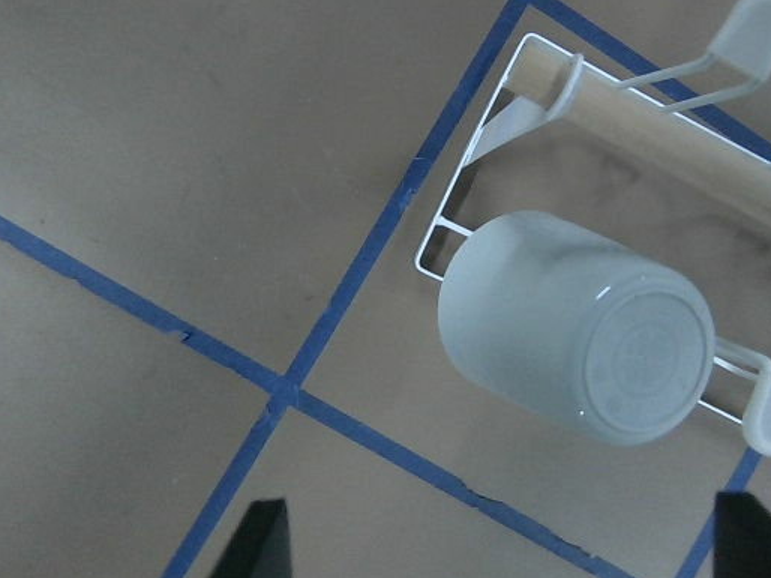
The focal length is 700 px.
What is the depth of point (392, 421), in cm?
36.0
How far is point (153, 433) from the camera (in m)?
0.35
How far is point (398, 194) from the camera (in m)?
0.36
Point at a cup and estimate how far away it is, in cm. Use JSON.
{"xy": [578, 328], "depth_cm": 20.4}
